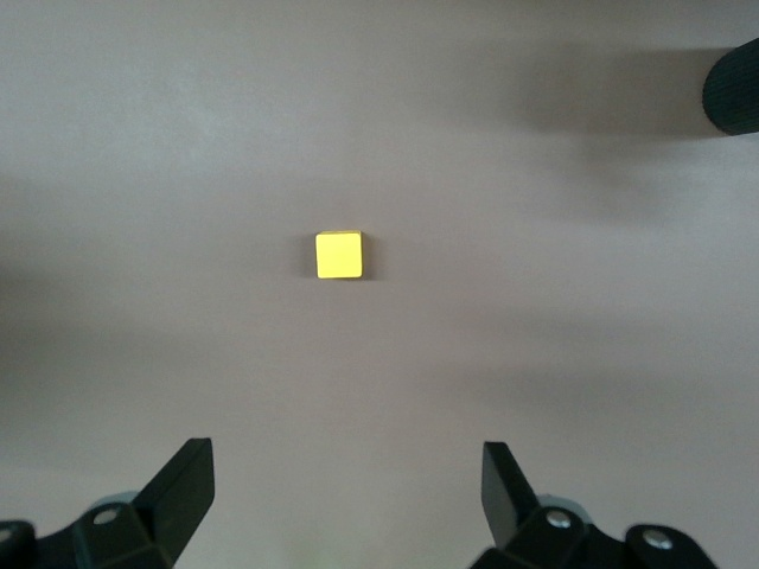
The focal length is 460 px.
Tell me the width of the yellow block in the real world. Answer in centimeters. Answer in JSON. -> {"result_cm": 4.9}
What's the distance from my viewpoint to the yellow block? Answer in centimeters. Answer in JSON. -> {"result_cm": 51.1}
